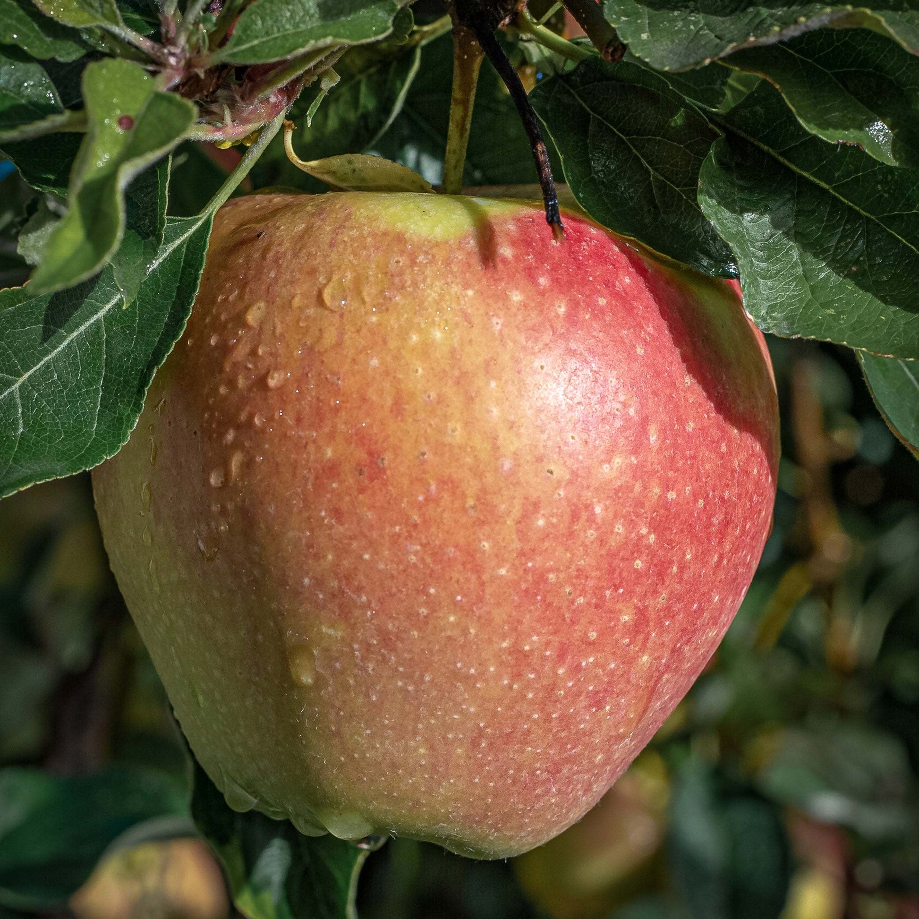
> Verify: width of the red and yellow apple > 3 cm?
yep
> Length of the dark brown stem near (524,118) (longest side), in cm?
Probably 2.9 cm.
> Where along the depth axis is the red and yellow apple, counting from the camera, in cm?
That's 19.0 cm.
